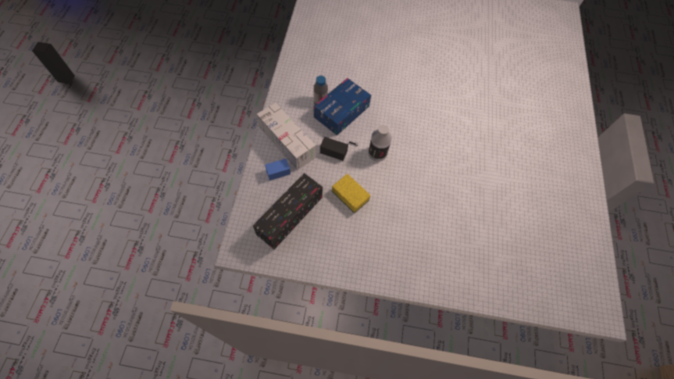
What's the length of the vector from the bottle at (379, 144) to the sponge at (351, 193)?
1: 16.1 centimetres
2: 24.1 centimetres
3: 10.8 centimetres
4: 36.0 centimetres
1
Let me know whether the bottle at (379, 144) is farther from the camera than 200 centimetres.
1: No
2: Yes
1
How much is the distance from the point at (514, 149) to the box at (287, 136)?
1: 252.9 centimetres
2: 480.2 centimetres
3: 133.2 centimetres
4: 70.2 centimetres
4
